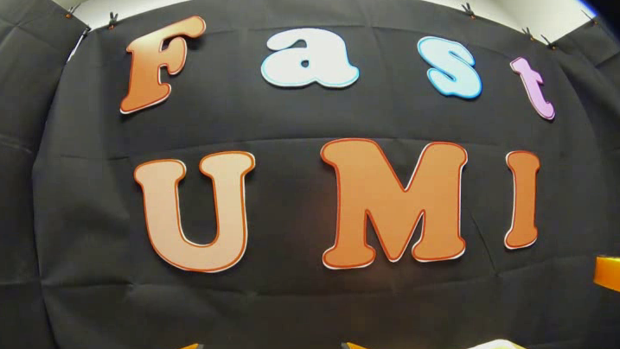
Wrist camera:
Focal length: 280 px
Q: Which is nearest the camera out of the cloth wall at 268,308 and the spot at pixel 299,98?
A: Looking at the cloth wall at 268,308 and the spot at pixel 299,98, what sits nearer the lens is the cloth wall at 268,308.
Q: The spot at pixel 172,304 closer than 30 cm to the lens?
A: nope
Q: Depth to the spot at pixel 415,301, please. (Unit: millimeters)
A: The spot at pixel 415,301 lies at roughly 651 mm from the camera.
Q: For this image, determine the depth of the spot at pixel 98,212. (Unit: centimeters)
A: The spot at pixel 98,212 has a depth from the camera of 67.5 cm.
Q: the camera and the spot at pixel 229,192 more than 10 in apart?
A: yep
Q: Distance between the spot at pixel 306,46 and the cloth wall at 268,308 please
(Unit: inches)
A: The distance from the spot at pixel 306,46 to the cloth wall at 268,308 is 35.2 in.
